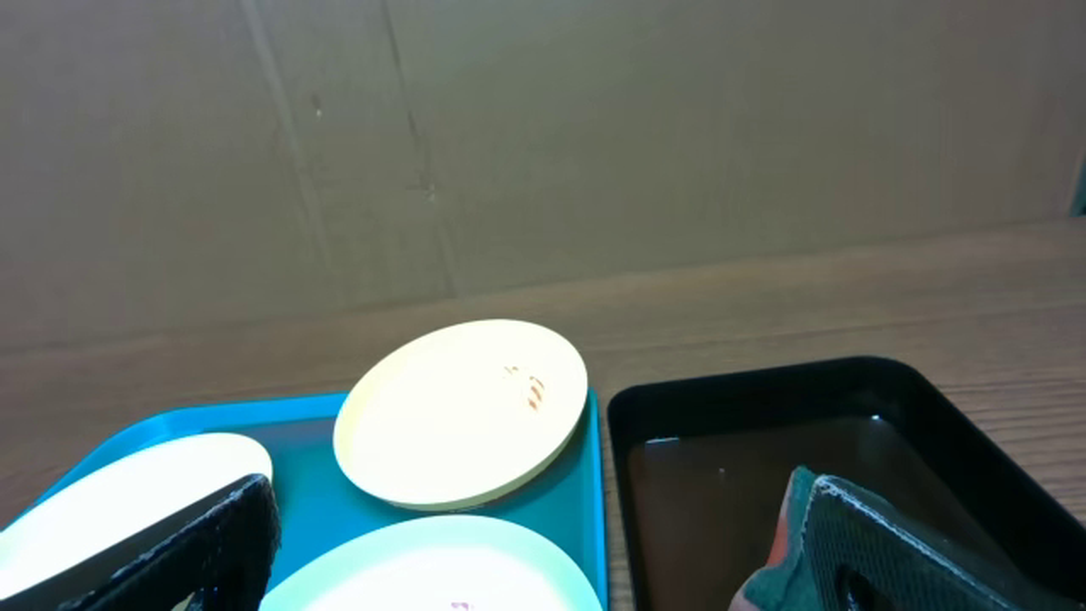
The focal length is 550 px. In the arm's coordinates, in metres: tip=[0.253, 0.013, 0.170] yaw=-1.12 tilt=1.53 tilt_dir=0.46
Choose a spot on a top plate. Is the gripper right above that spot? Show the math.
Top plate: pixel (462, 409)
Spot straight below the gripper: below the image
Error right in the image ~ -0.093 m
Error up in the image ~ 0.276 m
Image right, in the arm's axes = (cos(yaw), sin(yaw)) = (cos(-1.12), sin(-1.12)) = (0.436, -0.900)
Image up, in the arm's axes = (-sin(yaw), cos(yaw)) = (0.900, 0.436)
Move = error right * image right + error up * image up = -0.093 * (0.436, -0.900) + 0.276 * (0.900, 0.436) = (0.208, 0.204) m
New position = tip + move = (0.253, 0.013) + (0.208, 0.204) = (0.461, 0.217) m
Distance to move = sqrt(0.208**2 + 0.204**2) = 0.291 m
Lined up (within 0.02 m)? 0.291 >= 0.02, so no
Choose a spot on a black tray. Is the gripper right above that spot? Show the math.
Black tray: pixel (850, 416)
Spot straight below the gripper: below the image
Error right in the image ~ 0.173 m
Error up in the image ~ 0.218 m
Image right, in the arm's axes = (cos(yaw), sin(yaw)) = (cos(-1.12), sin(-1.12)) = (0.436, -0.900)
Image up, in the arm's axes = (-sin(yaw), cos(yaw)) = (0.900, 0.436)
Move = error right * image right + error up * image up = 0.173 * (0.436, -0.900) + 0.218 * (0.900, 0.436) = (0.272, -0.061) m
New position = tip + move = (0.253, 0.013) + (0.272, -0.061) = (0.525, -0.048) m
Distance to move = sqrt(0.272**2 + (-0.061)**2) = 0.279 m
Lined up (within 0.02 m)? 0.279 >= 0.02, so no
